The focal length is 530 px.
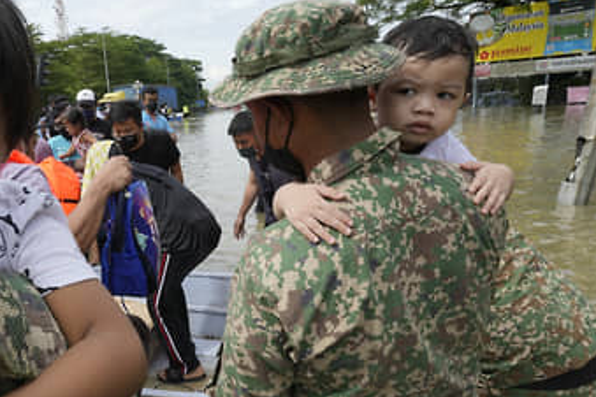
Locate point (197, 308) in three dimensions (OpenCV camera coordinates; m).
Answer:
(-0.93, 0.99, 4.59)

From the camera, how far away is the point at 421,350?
156cm

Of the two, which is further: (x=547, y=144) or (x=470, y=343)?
(x=547, y=144)

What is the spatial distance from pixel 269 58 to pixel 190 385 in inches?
105

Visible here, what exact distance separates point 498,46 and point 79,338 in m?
26.9

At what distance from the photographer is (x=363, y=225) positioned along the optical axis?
1.49 meters

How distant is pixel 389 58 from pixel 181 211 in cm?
225

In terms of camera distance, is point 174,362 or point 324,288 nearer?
point 324,288

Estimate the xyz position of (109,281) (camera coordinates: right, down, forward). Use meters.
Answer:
(-1.28, 0.56, 3.33)

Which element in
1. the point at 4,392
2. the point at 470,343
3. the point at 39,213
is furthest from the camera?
the point at 470,343

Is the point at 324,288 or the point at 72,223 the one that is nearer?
the point at 324,288

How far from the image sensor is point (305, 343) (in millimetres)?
1461

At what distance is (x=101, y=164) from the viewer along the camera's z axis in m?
3.77

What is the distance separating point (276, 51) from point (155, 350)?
2.91m

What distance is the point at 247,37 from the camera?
5.55ft

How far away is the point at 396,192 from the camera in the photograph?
5.12ft

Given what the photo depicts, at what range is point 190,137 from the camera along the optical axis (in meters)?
27.6

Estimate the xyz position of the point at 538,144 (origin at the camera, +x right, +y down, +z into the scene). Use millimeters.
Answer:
(6236, -1366, 16572)

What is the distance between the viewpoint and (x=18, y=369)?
0.61 meters

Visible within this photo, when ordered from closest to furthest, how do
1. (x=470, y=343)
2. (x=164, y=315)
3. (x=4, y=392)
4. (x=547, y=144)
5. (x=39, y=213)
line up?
(x=4, y=392) < (x=39, y=213) < (x=470, y=343) < (x=164, y=315) < (x=547, y=144)

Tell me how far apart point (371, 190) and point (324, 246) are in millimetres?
215

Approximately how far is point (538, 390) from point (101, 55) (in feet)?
178

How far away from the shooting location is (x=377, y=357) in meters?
1.51
